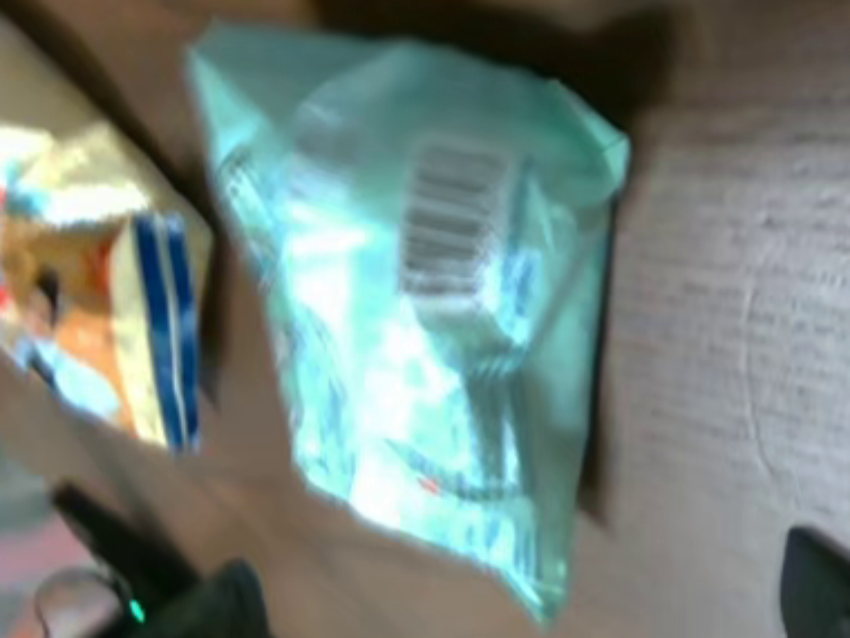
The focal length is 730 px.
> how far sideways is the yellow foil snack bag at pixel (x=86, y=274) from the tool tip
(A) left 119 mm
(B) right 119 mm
(A)
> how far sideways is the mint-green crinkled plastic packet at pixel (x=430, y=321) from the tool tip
Left 11 mm
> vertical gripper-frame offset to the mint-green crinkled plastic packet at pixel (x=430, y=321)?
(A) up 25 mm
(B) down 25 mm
(A)
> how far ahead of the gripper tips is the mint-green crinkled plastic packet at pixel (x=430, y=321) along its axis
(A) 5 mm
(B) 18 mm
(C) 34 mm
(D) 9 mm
(C)
